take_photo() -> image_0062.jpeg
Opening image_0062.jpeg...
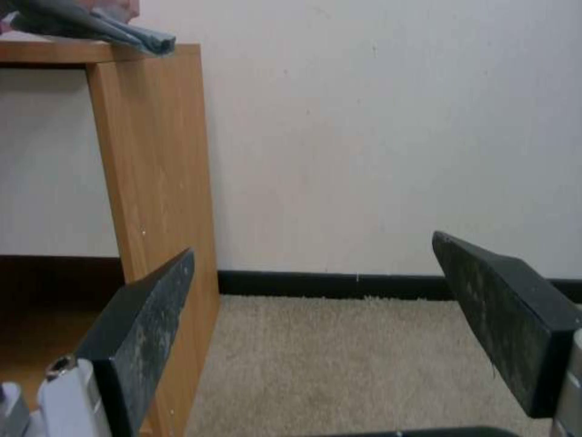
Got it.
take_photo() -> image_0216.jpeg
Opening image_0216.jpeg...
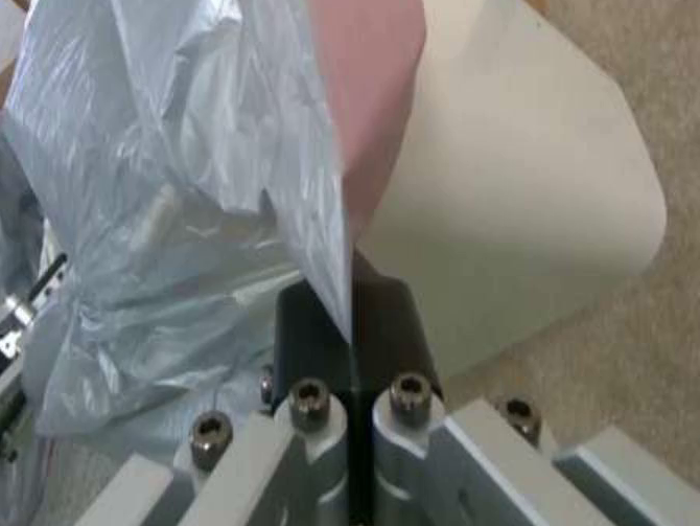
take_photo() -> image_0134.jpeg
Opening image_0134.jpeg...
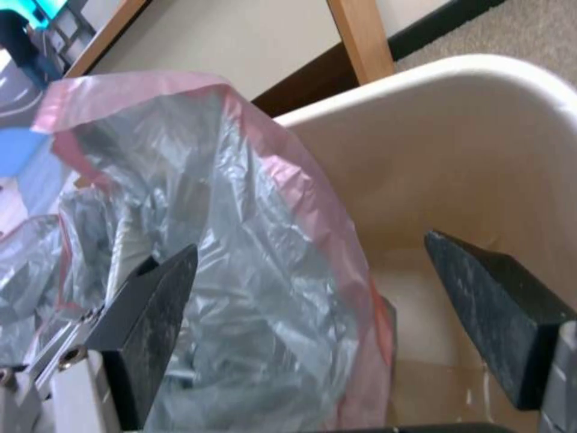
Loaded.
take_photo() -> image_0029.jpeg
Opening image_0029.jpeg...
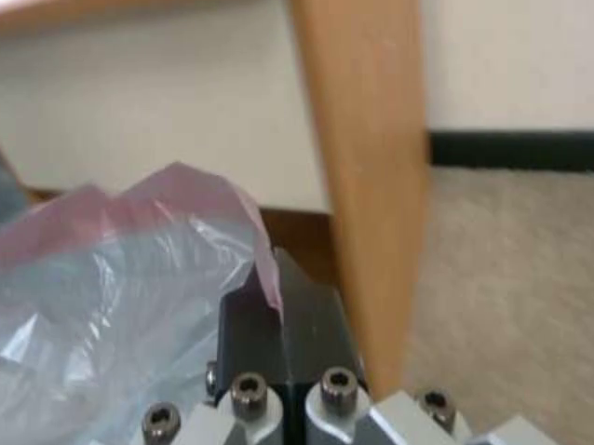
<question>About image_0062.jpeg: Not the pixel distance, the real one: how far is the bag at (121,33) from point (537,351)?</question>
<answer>About 35.0 cm.</answer>
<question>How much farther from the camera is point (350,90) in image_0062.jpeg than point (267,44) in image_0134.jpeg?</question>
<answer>25.2 cm.</answer>
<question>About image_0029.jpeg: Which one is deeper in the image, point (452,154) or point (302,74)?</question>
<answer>Point (452,154).</answer>
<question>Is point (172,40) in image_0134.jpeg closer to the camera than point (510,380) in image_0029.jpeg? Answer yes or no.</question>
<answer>Yes.</answer>
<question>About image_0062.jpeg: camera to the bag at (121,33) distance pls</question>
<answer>About 28.5 cm.</answer>
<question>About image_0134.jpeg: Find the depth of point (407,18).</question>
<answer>About 71.1 cm.</answer>
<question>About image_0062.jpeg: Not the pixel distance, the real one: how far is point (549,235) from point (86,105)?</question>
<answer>About 99.7 cm.</answer>
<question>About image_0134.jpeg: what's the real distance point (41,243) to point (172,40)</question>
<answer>About 83.5 cm.</answer>
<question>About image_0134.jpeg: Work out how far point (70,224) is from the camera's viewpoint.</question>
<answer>About 80.7 cm.</answer>
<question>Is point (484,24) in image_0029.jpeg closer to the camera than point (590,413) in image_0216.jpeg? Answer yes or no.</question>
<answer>No.</answer>
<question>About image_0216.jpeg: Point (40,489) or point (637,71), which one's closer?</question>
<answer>Point (637,71).</answer>
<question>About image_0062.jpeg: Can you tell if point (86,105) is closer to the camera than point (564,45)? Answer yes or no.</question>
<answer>Yes.</answer>
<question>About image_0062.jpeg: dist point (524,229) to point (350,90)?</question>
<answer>About 54.0 cm.</answer>
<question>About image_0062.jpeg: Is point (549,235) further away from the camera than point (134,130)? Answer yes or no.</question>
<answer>Yes.</answer>
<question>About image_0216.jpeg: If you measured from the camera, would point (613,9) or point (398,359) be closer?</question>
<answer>Point (398,359).</answer>
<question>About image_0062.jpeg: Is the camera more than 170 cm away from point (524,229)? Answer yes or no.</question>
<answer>No.</answer>
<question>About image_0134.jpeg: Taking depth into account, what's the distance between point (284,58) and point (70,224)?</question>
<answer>About 75.4 cm.</answer>
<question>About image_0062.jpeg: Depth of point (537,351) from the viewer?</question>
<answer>About 7.4 cm.</answer>
